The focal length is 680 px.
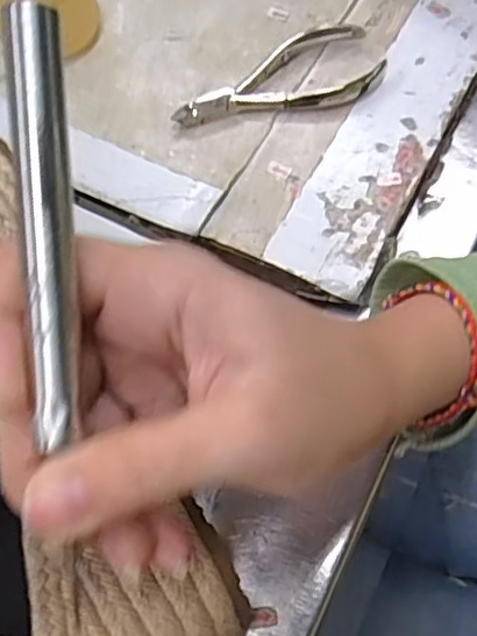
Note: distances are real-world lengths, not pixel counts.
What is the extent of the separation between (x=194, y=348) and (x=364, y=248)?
140 millimetres

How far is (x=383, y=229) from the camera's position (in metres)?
0.29

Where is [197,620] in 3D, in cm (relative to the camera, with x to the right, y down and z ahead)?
(-1.2, 9.2, 20.4)

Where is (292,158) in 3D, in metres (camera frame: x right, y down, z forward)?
(0.026, -0.072, 0.315)

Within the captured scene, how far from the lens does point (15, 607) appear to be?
17.9 cm

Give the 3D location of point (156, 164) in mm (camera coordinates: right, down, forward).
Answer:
(-36, -69, 319)

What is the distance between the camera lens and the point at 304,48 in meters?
0.34

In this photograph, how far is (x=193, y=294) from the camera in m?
0.17

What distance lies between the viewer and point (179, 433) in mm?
161

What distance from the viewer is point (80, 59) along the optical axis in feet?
1.16

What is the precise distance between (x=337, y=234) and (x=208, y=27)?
141 millimetres

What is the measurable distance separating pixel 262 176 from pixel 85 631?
0.20 meters

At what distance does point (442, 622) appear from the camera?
1.170 feet

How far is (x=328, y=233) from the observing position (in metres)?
0.29

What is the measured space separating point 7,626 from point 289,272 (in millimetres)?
169

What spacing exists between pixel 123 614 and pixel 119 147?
0.692 ft

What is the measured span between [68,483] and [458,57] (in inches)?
11.39

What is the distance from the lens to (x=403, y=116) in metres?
0.32
